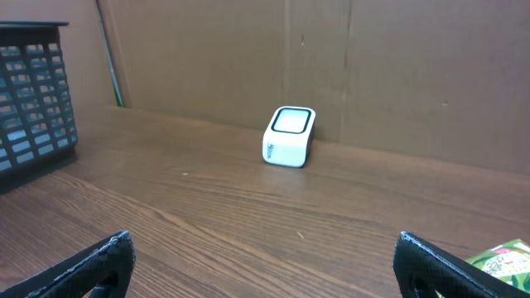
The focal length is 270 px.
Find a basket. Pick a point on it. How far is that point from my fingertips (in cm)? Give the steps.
Where the fingertips would meet: at (262, 246), depth ~ 9.5 cm
Basket: at (37, 124), depth ~ 50.0 cm
Forward = object depth - fingertip depth = 50.0 - 9.5 = 40.5 cm
Right of the fingertips ~ -42.3 cm
Down from the fingertips ~ -7.8 cm
Straight-line distance = sqrt(forward**2 + right**2 + down**2) = sqrt(40.5**2 + (-42.3)**2 + (-7.8)**2) = 59.1 cm
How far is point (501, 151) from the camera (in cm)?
49.8
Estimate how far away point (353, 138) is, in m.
0.630
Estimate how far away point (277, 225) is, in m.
0.390
